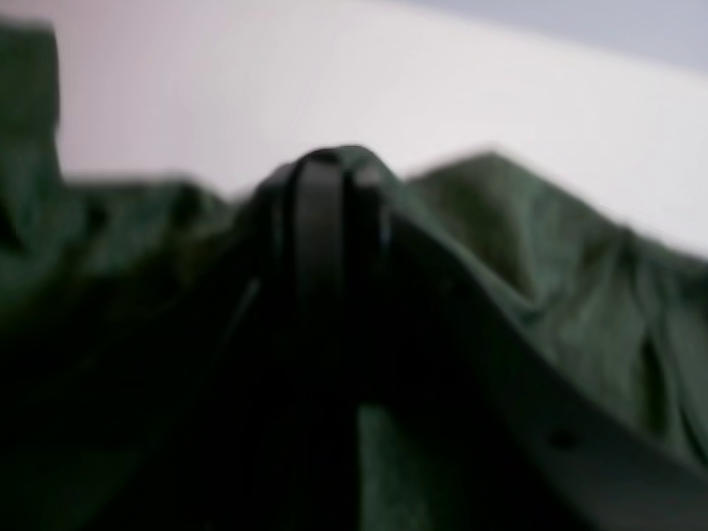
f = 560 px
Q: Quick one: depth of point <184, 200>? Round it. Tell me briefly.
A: 22 centimeters, roughly.
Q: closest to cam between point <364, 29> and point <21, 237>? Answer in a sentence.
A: That's point <21, 237>.
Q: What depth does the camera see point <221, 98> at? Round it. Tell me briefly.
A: Around 27 centimeters.
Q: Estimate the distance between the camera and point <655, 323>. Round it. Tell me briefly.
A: About 23 centimeters from the camera.
